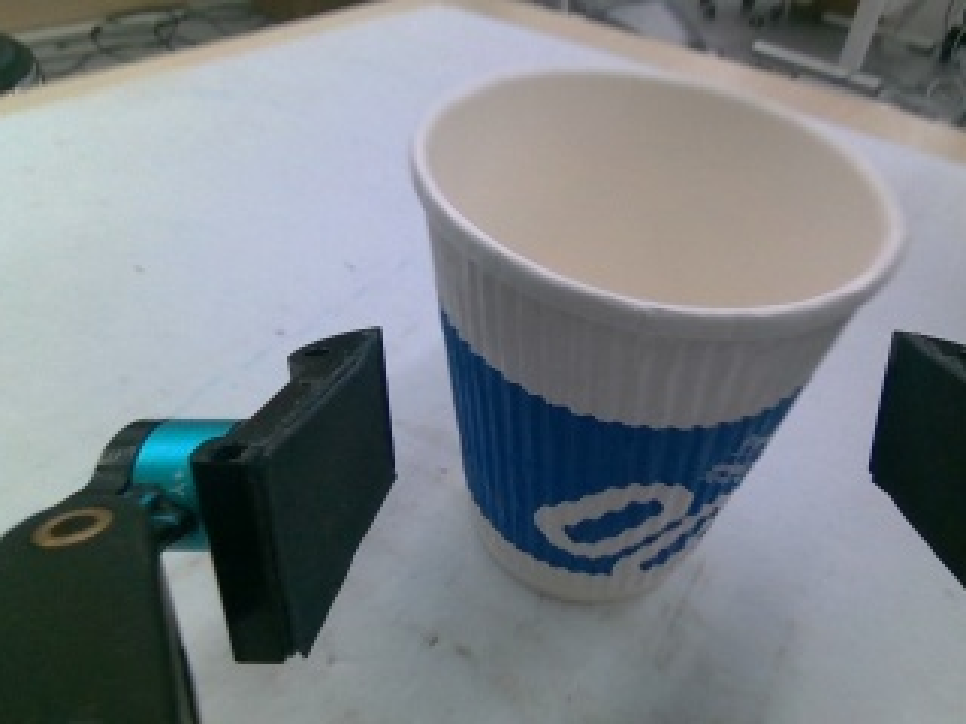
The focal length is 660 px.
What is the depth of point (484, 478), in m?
0.125
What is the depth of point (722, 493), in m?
0.119
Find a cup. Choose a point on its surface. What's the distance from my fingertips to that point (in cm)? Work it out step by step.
Where the fingertips would meet: pixel (632, 373), depth ≈ 11.2 cm
Cup: pixel (665, 233), depth ≈ 14.2 cm
Ahead = object depth − fingertip depth = 14.2 − 11.2 = 3.0 cm
Right of the fingertips ≈ 1.0 cm
Down from the fingertips ≈ -3.0 cm
Distance = √(ahead² + right² + down²) = √(3.0² + 1.0² + (-3.0)²) = 4.4 cm
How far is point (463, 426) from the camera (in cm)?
12.6
